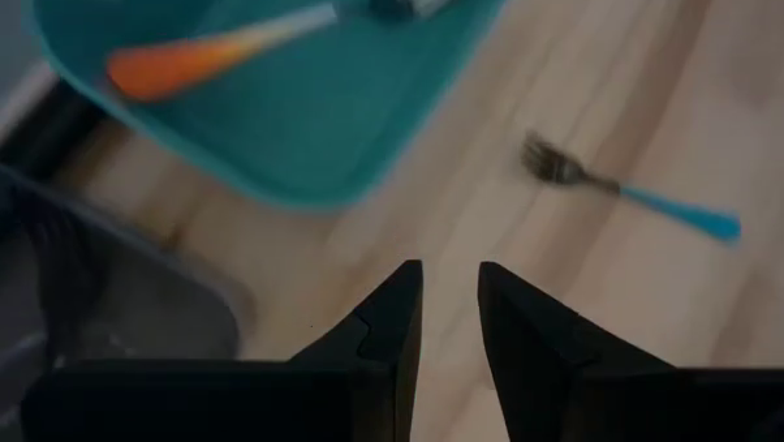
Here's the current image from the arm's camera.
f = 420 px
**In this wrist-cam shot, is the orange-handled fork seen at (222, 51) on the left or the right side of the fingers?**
Going by the photo, left.

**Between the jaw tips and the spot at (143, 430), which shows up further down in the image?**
The spot at (143, 430) is further down in the image.

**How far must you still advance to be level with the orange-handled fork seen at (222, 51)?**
Around 0.117 m forward.

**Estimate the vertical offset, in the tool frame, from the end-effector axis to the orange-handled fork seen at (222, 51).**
0.059 m up in the tool frame.

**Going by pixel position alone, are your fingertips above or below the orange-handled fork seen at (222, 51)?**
The fingertips appear below the orange-handled fork seen at (222, 51) in the photo.

